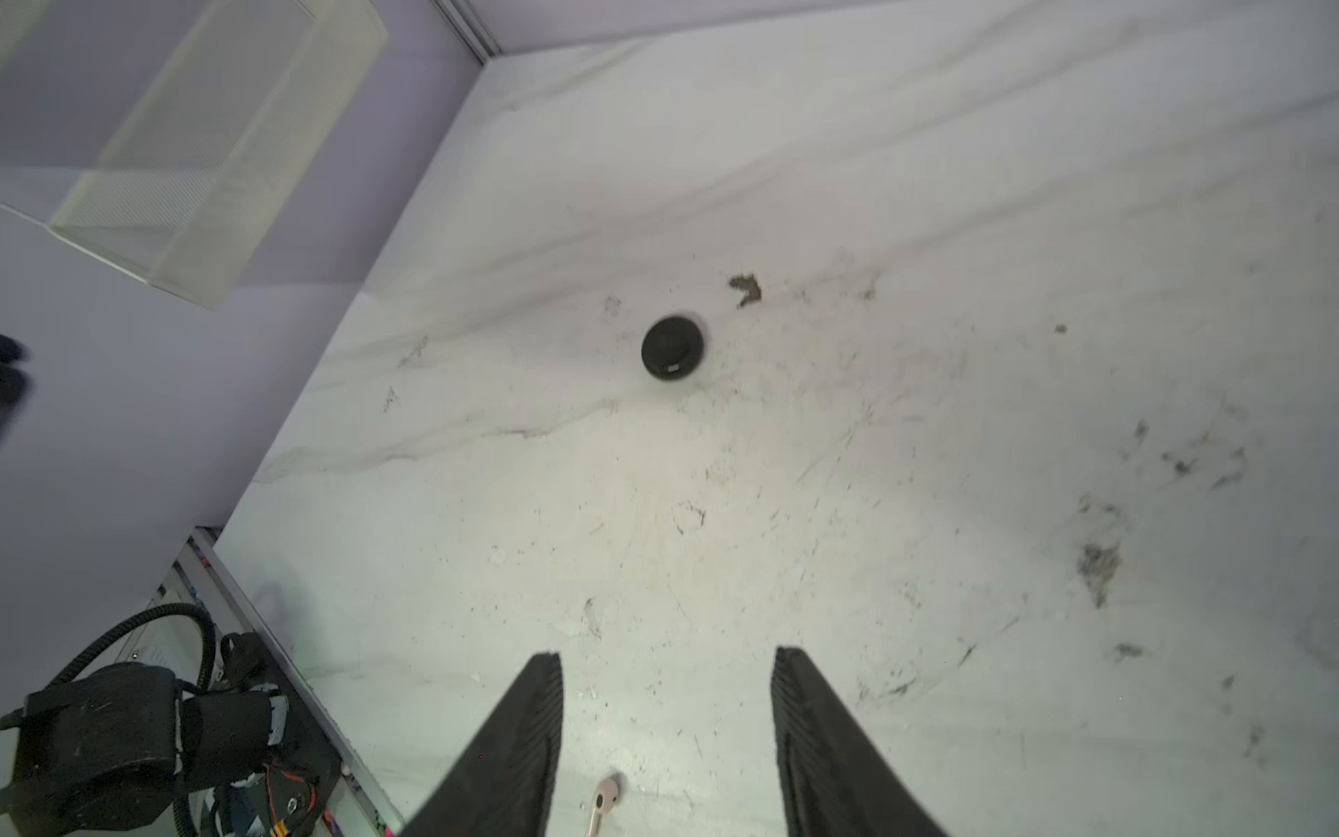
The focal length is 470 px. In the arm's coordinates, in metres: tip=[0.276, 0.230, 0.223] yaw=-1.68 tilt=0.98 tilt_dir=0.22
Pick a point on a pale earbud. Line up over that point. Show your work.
Pale earbud: at (605, 797)
Spot straight below the gripper: (821, 659)
Error right in the picture ≈ -0.132 m
Error up in the picture ≈ -0.071 m
Picture right, in the arm's axes = (cos(yaw), sin(yaw)) = (cos(-1.68), sin(-1.68)) = (-0.109, -0.994)
Picture up, in the arm's axes = (-sin(yaw), cos(yaw)) = (0.994, -0.109)
Move = error right × picture right + error up × picture up = -0.132 × (-0.109, -0.994) + (-0.071) × (0.994, -0.109) = (-0.056, 0.139) m
New position = tip + move = (0.276, 0.230) + (-0.056, 0.139) = (0.220, 0.369) m
Distance to move = √((-0.056)² + 0.139²) = 0.150 m
Already lined up (within 0.02 m)? 0.150 ≥ 0.02, so no
